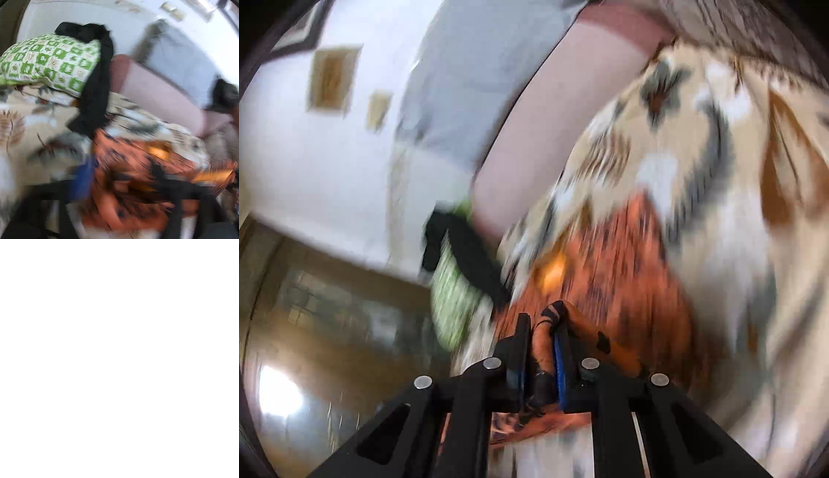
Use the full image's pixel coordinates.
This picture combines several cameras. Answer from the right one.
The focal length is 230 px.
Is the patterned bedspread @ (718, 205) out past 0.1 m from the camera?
yes
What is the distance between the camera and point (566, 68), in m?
0.364 m
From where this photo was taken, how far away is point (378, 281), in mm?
1229 mm
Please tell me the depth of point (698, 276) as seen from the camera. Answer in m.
0.186 m
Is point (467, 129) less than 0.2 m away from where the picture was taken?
no
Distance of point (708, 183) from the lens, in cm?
19.2 cm
